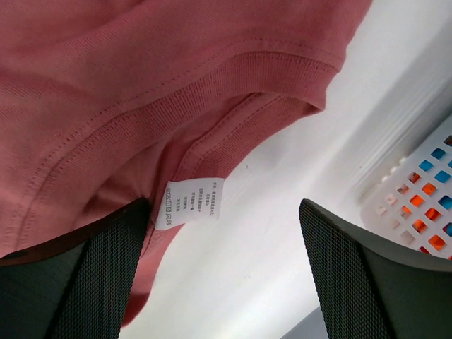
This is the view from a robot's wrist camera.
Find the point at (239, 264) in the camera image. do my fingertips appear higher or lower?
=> higher
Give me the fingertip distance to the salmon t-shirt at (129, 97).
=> 72 mm
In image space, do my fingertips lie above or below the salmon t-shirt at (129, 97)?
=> below
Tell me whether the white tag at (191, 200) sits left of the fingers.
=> yes
